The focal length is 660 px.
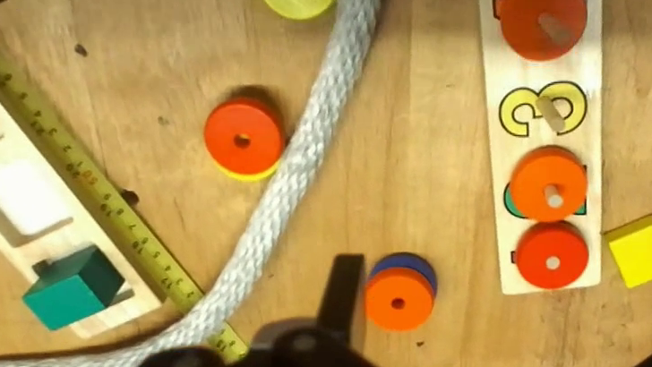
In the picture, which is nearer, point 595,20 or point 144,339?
point 595,20

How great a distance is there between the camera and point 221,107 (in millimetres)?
309

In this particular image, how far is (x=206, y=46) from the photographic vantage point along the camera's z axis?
1.038 ft

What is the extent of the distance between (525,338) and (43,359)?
281mm

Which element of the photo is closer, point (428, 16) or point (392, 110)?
point (428, 16)

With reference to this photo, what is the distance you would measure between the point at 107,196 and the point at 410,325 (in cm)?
17.0

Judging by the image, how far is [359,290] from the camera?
141mm

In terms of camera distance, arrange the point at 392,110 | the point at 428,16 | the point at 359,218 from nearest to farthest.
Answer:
1. the point at 428,16
2. the point at 392,110
3. the point at 359,218

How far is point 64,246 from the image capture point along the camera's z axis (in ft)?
1.186

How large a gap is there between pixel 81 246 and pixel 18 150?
5.7 cm

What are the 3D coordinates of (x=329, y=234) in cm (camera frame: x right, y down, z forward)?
(0.2, 2.7, 35.4)

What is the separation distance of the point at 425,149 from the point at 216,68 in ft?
0.353

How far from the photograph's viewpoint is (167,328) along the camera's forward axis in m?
0.394

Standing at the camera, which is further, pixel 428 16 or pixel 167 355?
pixel 428 16

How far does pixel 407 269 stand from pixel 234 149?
0.108m

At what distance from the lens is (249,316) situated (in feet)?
1.259

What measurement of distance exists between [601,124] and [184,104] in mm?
204

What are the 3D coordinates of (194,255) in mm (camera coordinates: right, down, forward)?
(-70, 39, 369)

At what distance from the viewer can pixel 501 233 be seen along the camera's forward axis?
0.330m

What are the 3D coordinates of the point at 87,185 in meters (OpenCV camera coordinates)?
(-0.117, 0.001, 0.348)

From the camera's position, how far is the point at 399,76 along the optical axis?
0.311 metres

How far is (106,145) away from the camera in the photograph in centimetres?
34.5

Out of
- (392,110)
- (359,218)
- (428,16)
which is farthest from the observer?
(359,218)
